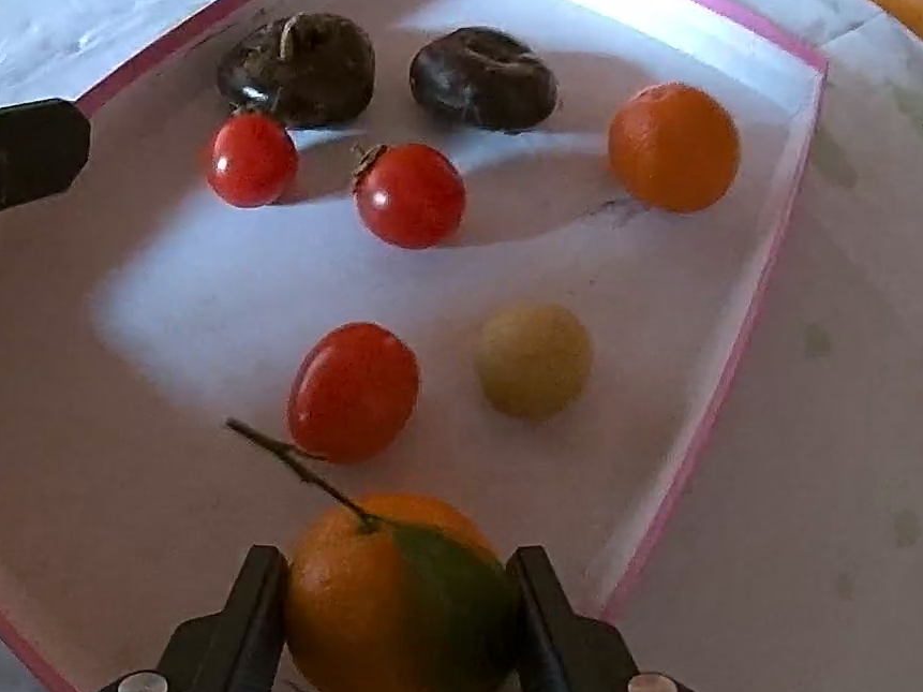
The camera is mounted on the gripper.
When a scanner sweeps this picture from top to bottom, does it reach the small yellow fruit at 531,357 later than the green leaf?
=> no
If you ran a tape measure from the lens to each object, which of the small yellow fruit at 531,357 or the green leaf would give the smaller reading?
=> the green leaf
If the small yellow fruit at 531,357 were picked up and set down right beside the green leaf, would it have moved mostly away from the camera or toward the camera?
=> toward the camera
